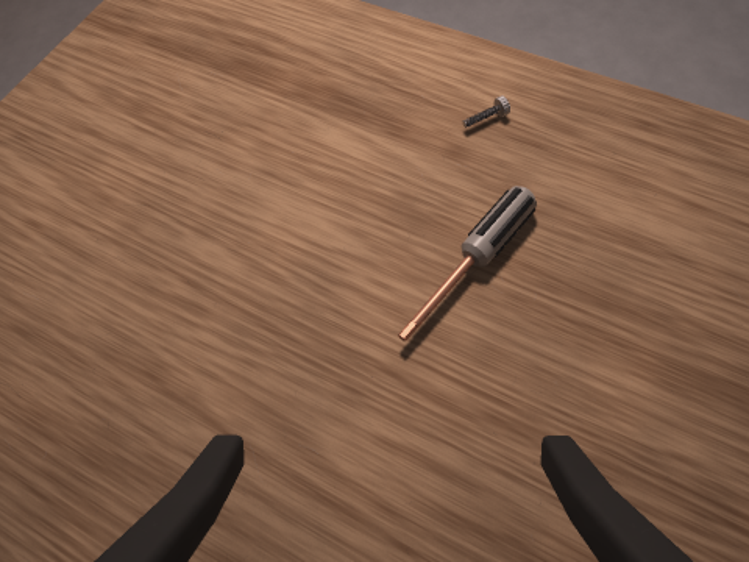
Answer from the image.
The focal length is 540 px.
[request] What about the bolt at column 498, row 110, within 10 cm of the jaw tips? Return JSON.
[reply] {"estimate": false}
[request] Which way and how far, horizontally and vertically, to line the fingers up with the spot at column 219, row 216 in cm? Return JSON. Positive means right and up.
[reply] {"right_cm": -10.1, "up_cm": 6.2}
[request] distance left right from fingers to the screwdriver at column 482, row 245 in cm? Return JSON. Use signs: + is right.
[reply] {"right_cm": 4.7}
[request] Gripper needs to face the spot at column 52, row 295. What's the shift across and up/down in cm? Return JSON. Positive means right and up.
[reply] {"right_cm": -18.9, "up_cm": 2.0}
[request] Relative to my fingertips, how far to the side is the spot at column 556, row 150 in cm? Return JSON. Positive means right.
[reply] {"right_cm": 9.9}
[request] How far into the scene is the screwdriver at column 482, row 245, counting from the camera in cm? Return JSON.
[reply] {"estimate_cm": 27.9}
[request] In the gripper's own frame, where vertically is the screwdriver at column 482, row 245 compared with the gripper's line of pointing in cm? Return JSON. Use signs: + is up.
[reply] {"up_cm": 5.0}
